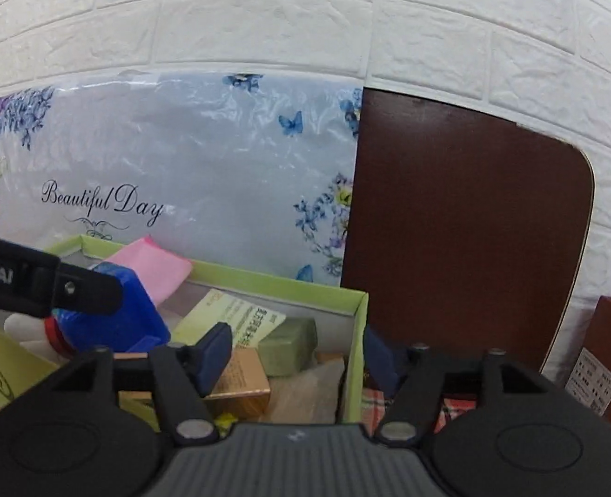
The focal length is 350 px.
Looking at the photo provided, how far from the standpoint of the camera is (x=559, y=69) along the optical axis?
0.21 m

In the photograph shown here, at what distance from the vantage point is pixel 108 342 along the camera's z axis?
162mm

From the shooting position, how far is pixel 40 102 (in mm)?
272

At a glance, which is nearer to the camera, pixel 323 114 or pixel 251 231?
pixel 323 114

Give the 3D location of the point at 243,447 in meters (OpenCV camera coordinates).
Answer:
(-0.011, 0.035, 0.052)

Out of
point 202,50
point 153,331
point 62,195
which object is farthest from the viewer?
point 62,195

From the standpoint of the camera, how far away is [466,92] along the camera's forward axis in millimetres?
238

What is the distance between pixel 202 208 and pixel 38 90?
0.26 meters

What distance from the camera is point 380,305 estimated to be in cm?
26.7

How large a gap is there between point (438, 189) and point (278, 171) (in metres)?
0.12

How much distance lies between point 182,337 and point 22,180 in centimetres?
30.0

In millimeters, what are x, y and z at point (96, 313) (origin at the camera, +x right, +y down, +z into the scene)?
(-87, 27, 124)

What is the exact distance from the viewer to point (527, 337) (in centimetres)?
25.1

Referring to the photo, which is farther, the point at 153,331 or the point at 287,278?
the point at 287,278

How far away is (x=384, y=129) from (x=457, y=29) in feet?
0.39

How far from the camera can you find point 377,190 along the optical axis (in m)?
0.25

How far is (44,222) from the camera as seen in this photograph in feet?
1.00

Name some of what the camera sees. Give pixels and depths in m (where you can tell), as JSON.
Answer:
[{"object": "gold box", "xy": [244, 384]}, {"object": "blue gum box", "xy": [128, 312]}, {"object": "pale yellow carton", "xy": [230, 316]}, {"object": "brown board", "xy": [458, 233], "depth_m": 0.244}, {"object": "small olive-green box", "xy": [291, 349], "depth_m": 0.211}]
